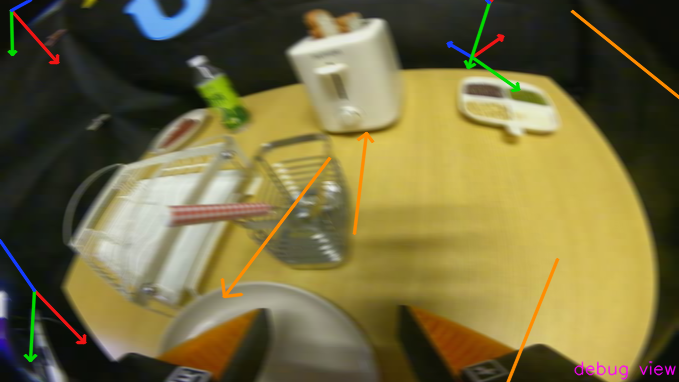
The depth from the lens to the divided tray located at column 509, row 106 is 12.5 in.
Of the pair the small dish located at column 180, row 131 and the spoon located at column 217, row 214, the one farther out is the small dish.
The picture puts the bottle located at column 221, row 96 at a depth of 16.5 in.
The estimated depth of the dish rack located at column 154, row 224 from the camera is 14.5 in.
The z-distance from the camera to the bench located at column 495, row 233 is 8.3 in.
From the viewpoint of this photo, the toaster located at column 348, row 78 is 11.8 in away.
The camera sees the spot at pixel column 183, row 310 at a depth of 7.6 in.
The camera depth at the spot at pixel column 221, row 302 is 8.4 in.
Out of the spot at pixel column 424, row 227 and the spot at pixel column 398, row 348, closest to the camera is the spot at pixel column 398, row 348.
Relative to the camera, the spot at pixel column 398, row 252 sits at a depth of 9.0 in.
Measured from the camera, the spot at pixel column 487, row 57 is 19.8 in away.
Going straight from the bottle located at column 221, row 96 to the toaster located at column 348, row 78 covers 10.3 in.
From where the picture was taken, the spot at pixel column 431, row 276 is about 7.9 in away.
